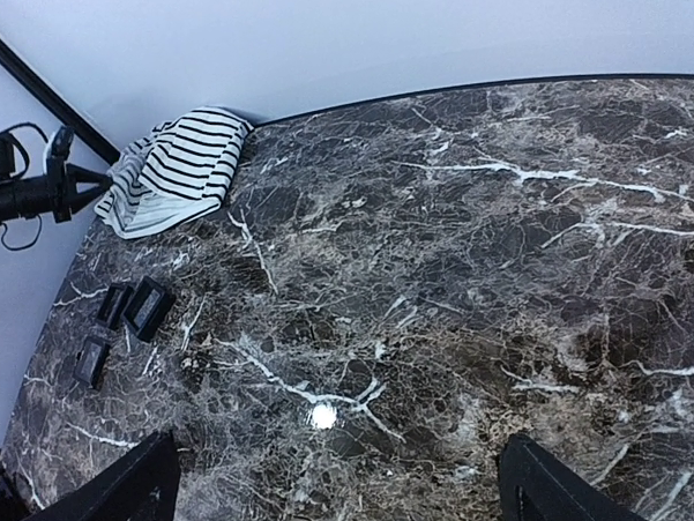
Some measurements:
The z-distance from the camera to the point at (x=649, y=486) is 17.5 cm.
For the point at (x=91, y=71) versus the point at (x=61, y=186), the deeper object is the point at (x=91, y=71).
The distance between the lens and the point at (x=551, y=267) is 28.5 cm.
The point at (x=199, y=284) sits 45.7 cm from the camera.
